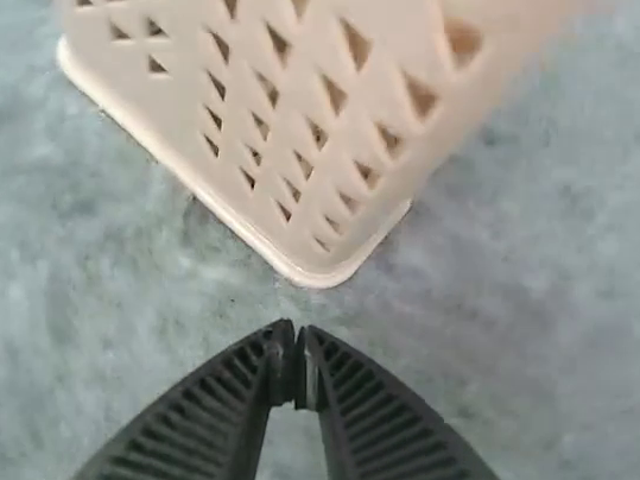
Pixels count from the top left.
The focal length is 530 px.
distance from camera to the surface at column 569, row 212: 24.2 cm.
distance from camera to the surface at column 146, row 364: 17.5 cm.
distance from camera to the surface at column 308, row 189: 15.4 cm.
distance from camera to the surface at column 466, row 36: 8.6 cm.
